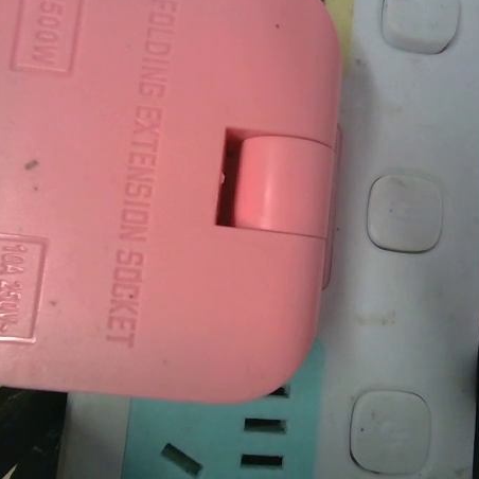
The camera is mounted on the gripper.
Query: Compute the x-y correction (end-effector frame, no approach) needed to point the gripper at the white plastic power strip at pixel x=402, y=298.
[A] 2.5 cm to the right; 2.4 cm up
[B] 2.5 cm to the left; 2.4 cm down
[C] 2.5 cm to the right; 2.4 cm down
[D] 2.5 cm to the left; 2.4 cm up
Result: [A]
Query: What distance separates the white plastic power strip at pixel x=402, y=298 from the camera?
[A] 7.9 cm
[B] 15.4 cm
[C] 2.1 cm
[D] 4.1 cm
Result: [A]
Query: gripper to the pink folding adapter: go left or go right?
[A] right
[B] left
Result: [B]
